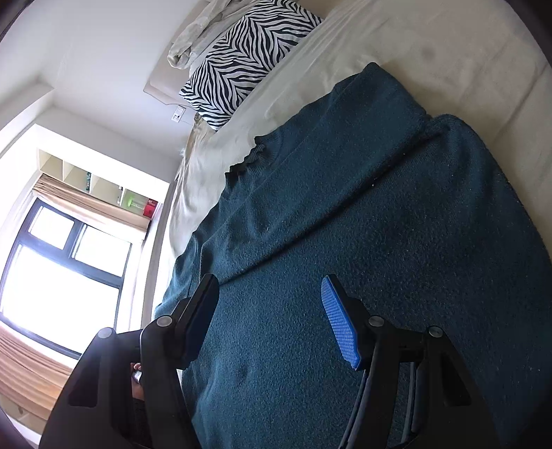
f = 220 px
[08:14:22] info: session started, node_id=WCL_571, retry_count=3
In this picture, how far from the camera is the point at (110, 229) in centimeters? Answer in JSON.
Answer:
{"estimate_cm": 198.5}
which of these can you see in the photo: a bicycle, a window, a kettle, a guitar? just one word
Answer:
window
how far away is the dark teal knitted sweater at (345, 215) from the camera in this shot
Report lengths in centimeters. Answer in JSON.
Answer:
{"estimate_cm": 19.9}
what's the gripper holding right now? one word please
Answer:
nothing
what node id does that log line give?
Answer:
the node id is WCL_571.
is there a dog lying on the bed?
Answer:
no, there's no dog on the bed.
Depth estimate for the zebra-print pillow at (247, 49), please. Report lengths in centimeters. Answer in JSON.
Answer:
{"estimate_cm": 58.8}
